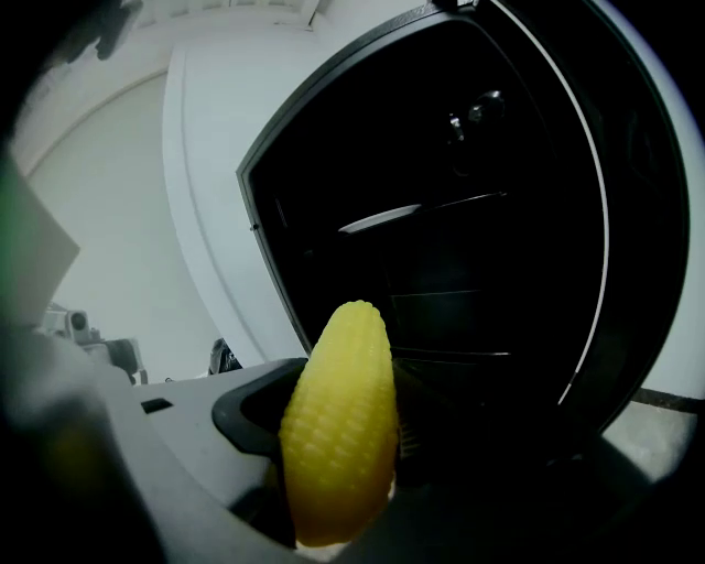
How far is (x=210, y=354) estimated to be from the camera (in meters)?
0.69

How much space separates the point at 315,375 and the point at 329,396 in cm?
1.4

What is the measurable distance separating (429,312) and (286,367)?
1.525 feet

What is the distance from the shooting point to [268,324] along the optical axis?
0.62m

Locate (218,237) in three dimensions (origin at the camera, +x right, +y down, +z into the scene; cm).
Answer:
(-50.0, -15.6, 51.0)

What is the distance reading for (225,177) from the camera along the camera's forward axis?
49.0 centimetres

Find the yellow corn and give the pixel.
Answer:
[339, 424]

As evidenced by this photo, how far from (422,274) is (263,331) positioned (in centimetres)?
62.1

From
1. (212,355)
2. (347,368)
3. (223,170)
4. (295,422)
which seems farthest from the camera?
(212,355)

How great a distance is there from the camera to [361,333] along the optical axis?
10.2 cm

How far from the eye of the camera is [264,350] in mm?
619

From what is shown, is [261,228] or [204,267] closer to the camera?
[261,228]

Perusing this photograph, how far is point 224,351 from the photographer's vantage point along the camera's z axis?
60.8 cm

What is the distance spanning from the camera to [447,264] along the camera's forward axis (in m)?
0.39

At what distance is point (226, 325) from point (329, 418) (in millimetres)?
696

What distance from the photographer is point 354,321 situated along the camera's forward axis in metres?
0.11

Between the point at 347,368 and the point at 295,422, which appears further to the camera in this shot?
the point at 347,368

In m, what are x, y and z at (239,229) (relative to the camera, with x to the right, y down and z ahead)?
(-0.428, -0.187, 0.543)
